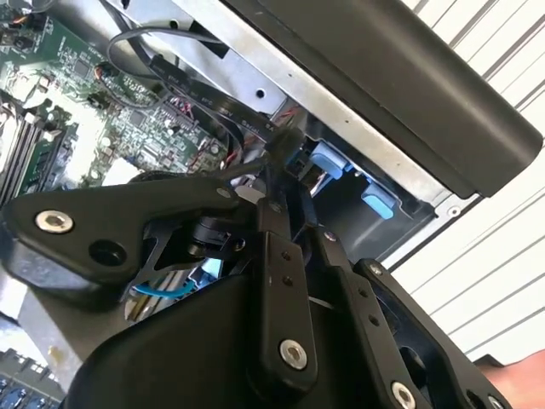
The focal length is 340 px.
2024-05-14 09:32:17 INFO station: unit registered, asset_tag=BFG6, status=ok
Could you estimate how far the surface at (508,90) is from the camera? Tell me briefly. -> Its depth is about 0.26 meters.
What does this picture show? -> A black mechanical gripper is reaching into an opened piece of electronic equipment with a green circuit board inside.
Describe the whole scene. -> A black gripper with jointed fingers fills the lower part of the view, reaching into an open metal case. A green circuit board and dark cables are visible on the left, and a long black cover runs along the upper right. Beyond the case is a white surface with dark parallel lines, and a bit of skin shows at the lower right corner.
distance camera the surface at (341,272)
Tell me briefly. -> I'd say 0.10 meters.
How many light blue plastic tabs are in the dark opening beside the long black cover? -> There are two light blue tabs.
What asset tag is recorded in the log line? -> The asset tag is BFG6.
